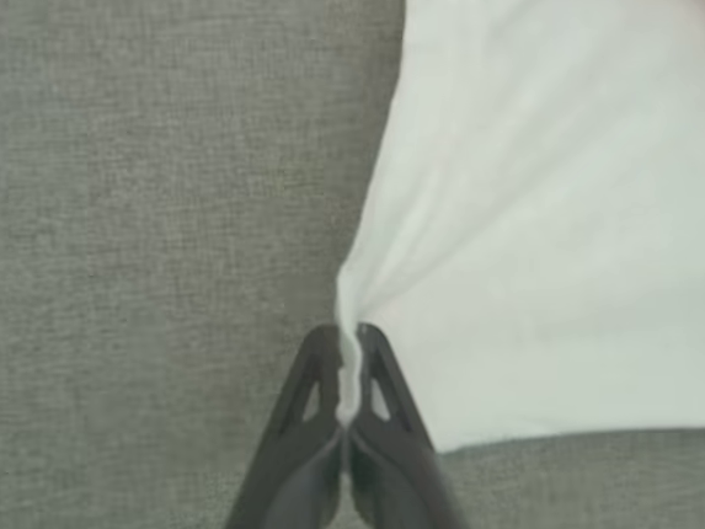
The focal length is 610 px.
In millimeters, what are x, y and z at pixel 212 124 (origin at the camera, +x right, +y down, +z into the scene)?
(-35, -35, 152)

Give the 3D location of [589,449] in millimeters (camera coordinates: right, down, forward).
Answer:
(63, 49, 160)

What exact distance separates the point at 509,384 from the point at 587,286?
32 mm

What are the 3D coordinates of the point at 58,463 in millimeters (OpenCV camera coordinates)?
(-69, 46, 134)

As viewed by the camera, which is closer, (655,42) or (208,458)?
(208,458)

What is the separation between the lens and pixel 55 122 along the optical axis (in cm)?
14.5

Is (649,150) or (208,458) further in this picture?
(649,150)

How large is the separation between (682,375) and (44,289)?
0.163 meters

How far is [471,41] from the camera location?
158 millimetres

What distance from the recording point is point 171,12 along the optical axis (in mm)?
155

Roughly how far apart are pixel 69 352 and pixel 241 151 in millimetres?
64

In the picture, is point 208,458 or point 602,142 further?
point 602,142

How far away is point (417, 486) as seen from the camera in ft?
0.233

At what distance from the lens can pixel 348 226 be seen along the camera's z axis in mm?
154

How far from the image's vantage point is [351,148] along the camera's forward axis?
6.18 inches

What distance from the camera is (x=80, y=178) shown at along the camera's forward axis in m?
0.144

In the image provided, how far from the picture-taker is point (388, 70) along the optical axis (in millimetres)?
162

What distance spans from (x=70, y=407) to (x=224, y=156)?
0.071m

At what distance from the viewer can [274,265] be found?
149mm

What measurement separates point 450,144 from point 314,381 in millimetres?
81
